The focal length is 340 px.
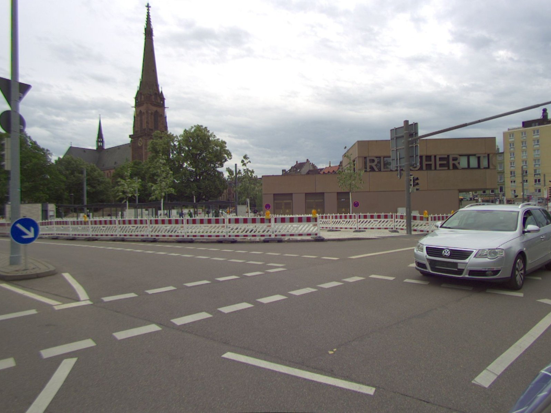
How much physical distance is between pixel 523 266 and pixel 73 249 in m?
14.4

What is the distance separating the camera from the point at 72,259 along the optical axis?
10.2 metres

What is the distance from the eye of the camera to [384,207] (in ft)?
104

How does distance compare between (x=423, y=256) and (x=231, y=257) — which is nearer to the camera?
(x=423, y=256)

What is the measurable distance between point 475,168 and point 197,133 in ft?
187

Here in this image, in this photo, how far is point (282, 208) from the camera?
107 ft

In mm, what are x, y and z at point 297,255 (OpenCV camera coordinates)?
(671, 1408, 10289)

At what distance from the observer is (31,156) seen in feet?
254

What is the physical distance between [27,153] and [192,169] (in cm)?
3609

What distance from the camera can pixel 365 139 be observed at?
105 feet

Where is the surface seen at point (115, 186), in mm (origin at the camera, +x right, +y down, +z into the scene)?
(-12605, -1491, 27014)

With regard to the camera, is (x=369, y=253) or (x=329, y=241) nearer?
(x=369, y=253)

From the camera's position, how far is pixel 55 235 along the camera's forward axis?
2123 cm

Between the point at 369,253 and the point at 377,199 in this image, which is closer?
the point at 369,253

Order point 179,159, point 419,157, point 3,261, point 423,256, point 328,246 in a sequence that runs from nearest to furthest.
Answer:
point 423,256 < point 3,261 < point 328,246 < point 419,157 < point 179,159

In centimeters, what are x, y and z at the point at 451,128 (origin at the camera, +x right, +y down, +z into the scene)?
(889, -378, 1720)

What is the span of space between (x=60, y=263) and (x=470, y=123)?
1772 cm

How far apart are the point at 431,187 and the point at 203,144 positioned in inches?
2220

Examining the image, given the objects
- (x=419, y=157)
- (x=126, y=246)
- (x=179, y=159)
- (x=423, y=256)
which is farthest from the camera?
(x=179, y=159)

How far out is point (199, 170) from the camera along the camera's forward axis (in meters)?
74.2

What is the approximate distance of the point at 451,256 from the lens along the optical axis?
6.07 meters

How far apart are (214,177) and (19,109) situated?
69.2 metres

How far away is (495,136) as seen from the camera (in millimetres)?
31466
